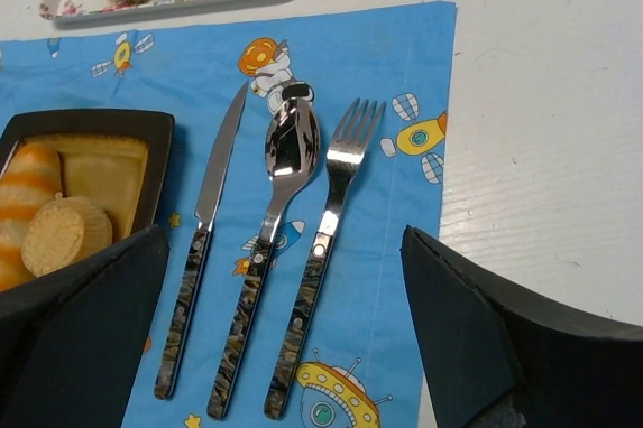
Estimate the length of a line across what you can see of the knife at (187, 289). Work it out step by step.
Physical span ≈ 22.4 cm
Opposite edges: (161, 398), (235, 94)
Span in the image = sqrt((235 - 161)^2 + (398 - 94)^2) = 313 px
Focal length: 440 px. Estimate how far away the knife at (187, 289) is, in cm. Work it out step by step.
Depth = focal length * physical span / span in the image = 440 * 22.4 / 313 = 31.5 cm
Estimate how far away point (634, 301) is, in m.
0.22
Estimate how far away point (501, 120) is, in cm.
26.9
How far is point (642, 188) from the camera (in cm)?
23.2
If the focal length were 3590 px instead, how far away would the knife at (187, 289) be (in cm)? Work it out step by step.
Depth = focal length * physical span / span in the image = 3590 * 22.4 / 313 = 256.9 cm
